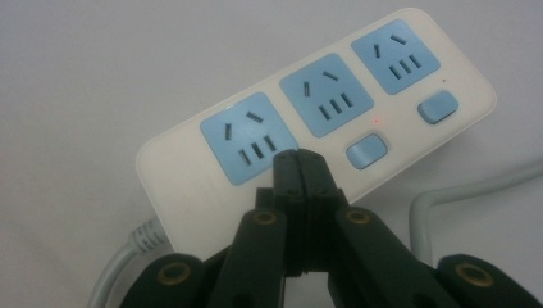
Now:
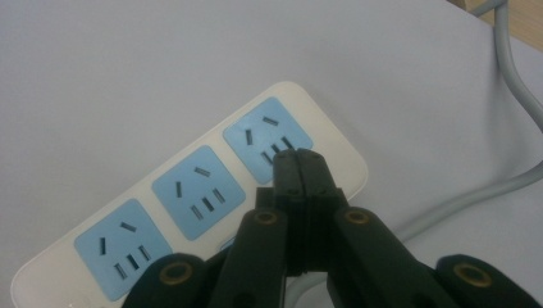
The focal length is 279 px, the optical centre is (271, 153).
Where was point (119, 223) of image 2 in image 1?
[246, 113]
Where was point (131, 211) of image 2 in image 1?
[258, 102]
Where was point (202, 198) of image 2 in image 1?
[331, 100]
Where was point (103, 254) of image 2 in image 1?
[228, 140]
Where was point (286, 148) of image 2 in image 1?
[413, 65]
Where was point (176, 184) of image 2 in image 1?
[304, 84]
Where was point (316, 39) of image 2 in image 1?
out of view
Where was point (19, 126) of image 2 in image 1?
[134, 34]
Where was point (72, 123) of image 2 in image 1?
[183, 37]
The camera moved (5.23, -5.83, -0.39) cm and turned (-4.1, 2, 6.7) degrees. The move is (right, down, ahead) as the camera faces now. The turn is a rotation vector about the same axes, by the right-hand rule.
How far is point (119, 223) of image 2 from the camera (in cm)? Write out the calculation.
In image 1: (246, 113)
Lens distortion: small
With the camera's turn undone = (246, 113) rotated by (4.1, -2, -6.7) degrees = (230, 96)
Parallax in y = 96 − 223 = -127 px
Pixels from centre = 96 − 153 = -57 px
Depth = (focal length × move down − pixels from centre × move ahead) / parallax = (279 × (-5.83) − (-57) × (-0.39)) / (-127) = (-1626.57 − 22.23) / (-127) = -1648.8 / (-127) = 13.0 cm
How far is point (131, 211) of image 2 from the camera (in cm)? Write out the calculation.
In image 1: (258, 102)
Lens distortion: small
With the camera's turn undone = (258, 102) rotated by (4.1, -2, -6.7) degrees = (241, 83)
Parallax in y = 83 − 211 = -128 px
Pixels from centre = 83 − 153 = -70 px
Depth = (focal length × move down − pixels from centre × move ahead) / parallax = (279 × (-5.83) − (-70) × (-0.39)) / (-128) = (-1626.57 − 27.3) / (-128) = -1653.87 / (-128) = 12.9 cm
